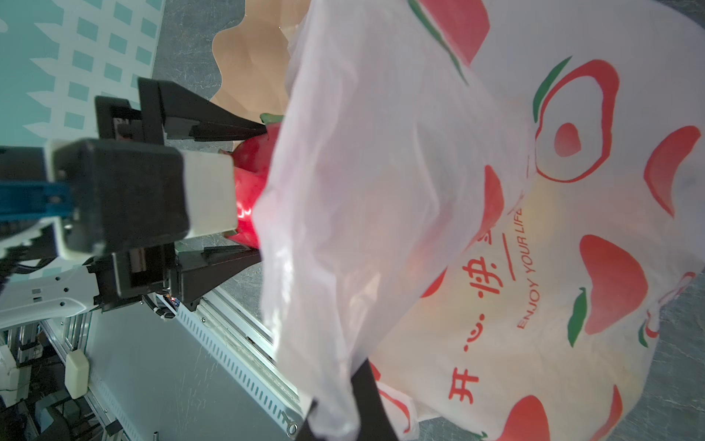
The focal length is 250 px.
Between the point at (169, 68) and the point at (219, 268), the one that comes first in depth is the point at (219, 268).
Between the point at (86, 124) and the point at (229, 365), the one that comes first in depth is the point at (229, 365).
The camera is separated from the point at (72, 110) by 52 cm.
